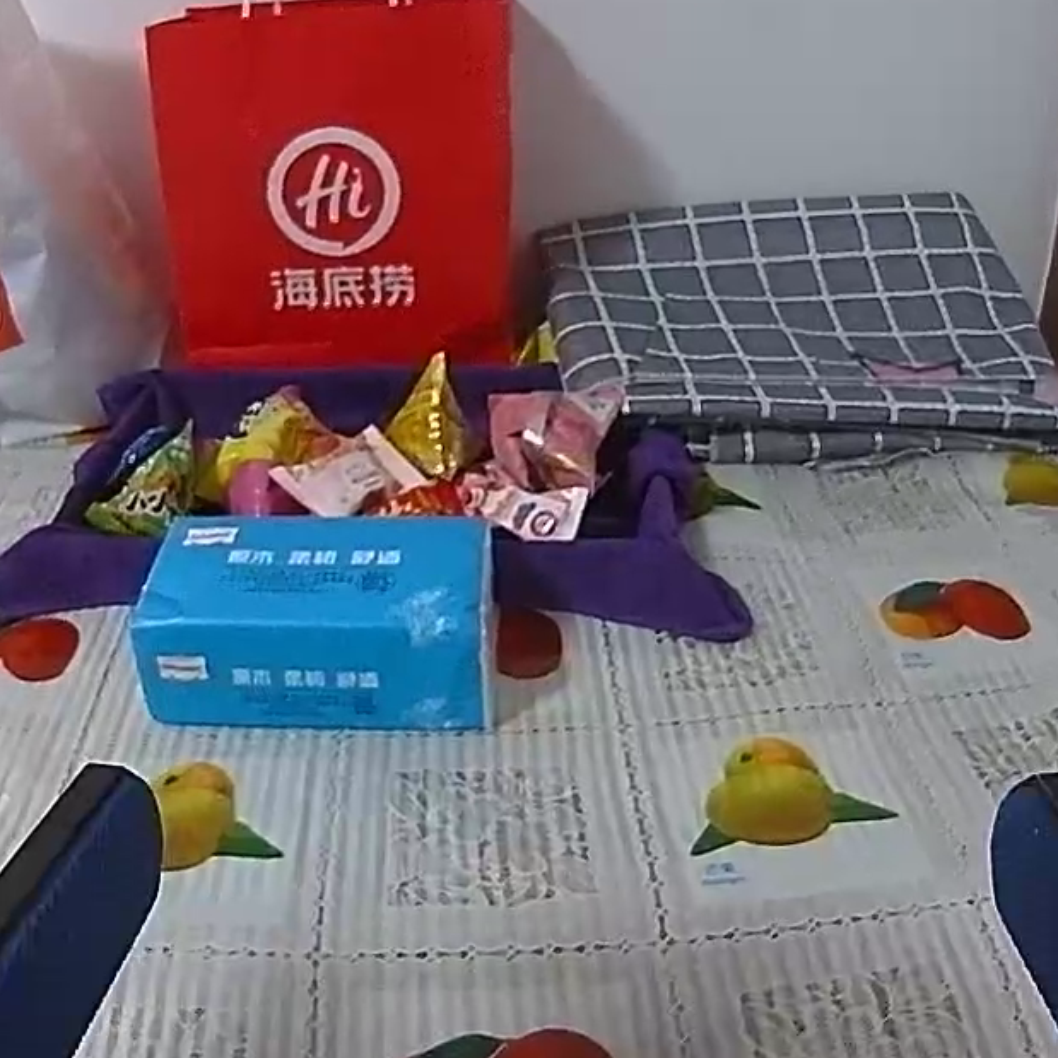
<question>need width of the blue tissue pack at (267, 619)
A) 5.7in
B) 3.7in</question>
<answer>B)</answer>
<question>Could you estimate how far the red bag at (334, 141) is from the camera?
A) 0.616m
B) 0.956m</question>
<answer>A)</answer>
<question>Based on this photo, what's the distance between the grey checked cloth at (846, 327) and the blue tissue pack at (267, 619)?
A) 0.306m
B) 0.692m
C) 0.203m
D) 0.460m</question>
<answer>D)</answer>
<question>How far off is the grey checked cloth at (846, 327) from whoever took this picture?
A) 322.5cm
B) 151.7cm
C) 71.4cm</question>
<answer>C)</answer>
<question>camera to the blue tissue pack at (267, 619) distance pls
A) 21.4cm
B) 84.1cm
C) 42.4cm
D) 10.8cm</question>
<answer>C)</answer>
